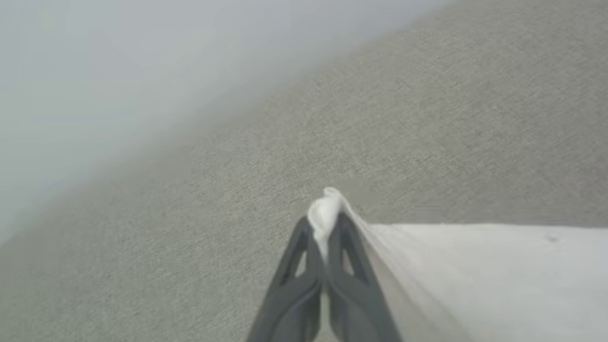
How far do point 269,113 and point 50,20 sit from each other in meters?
0.240

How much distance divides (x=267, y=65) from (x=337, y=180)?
28.2cm

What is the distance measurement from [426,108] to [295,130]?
0.107 meters

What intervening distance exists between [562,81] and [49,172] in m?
0.563

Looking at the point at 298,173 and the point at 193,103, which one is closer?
the point at 298,173

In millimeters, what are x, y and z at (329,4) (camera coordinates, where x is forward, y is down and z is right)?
(476, -202, 30)

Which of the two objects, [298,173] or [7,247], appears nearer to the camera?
[298,173]

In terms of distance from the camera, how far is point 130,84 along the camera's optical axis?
466mm

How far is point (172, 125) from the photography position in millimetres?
518

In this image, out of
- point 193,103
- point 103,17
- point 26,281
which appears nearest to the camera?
point 26,281

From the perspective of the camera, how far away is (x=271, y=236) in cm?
26.0

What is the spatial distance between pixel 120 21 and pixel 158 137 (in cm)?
15.1

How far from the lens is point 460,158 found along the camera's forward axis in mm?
246

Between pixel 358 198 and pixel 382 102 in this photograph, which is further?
pixel 382 102

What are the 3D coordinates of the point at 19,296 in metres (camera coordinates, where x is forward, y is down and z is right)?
(0.320, 0.103, -0.233)

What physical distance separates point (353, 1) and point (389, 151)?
11.41 inches

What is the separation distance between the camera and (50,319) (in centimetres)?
28.9

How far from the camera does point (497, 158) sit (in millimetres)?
237

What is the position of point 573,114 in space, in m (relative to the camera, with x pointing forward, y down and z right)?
(0.237, -0.037, 0.175)

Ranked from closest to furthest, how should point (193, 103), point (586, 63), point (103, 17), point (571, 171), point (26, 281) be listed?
1. point (571, 171)
2. point (586, 63)
3. point (26, 281)
4. point (103, 17)
5. point (193, 103)

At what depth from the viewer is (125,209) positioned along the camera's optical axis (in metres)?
0.339

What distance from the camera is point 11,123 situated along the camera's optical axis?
0.452 m

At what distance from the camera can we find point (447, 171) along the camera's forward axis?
0.244 metres
